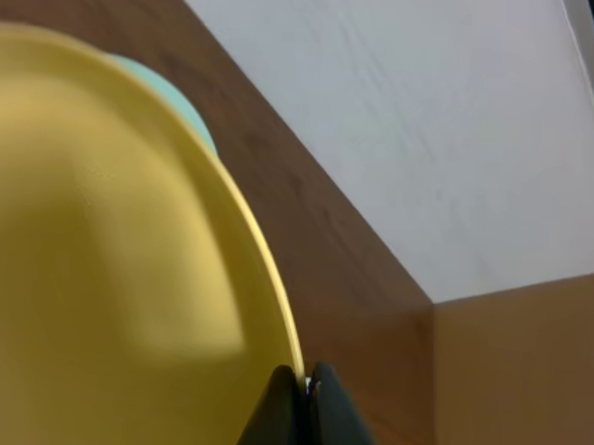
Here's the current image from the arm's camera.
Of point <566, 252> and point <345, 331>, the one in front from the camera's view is point <345, 331>.
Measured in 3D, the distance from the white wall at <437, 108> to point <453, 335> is 0.485 m.
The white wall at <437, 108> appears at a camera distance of 0.635 m.
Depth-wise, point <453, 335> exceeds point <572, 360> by 0.148 m.
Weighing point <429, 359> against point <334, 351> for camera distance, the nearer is point <334, 351>.
